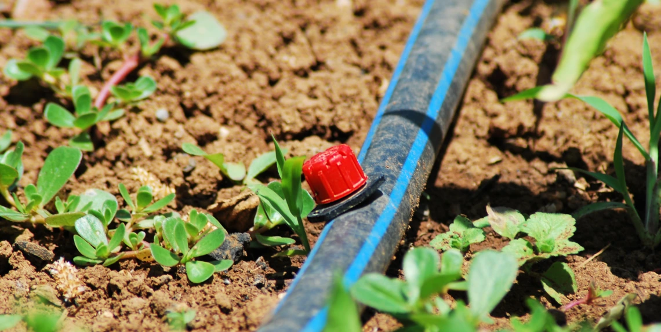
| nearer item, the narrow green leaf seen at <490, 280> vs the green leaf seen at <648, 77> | the narrow green leaf |
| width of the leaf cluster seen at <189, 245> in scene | 23 mm |
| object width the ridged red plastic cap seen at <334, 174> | 14 mm |
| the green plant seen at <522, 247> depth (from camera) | 226 mm |
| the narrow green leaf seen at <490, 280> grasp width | 11 mm |
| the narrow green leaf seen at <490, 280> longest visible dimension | 17 mm |
